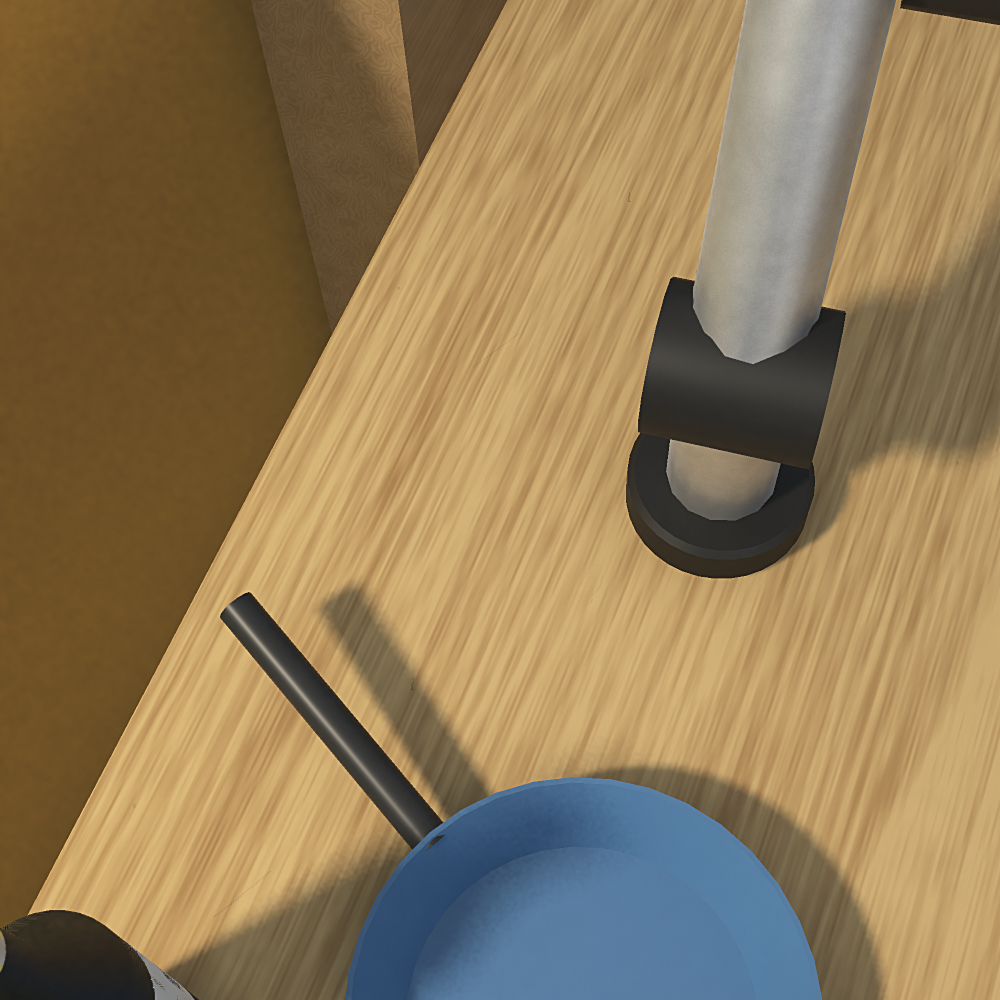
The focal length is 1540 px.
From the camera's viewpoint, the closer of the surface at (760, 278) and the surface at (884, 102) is the surface at (760, 278).
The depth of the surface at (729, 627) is 91.3 cm.
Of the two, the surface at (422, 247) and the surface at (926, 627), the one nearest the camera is the surface at (926, 627).
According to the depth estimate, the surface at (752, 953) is 81.5 cm from the camera.
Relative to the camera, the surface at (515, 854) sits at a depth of 84.8 cm.
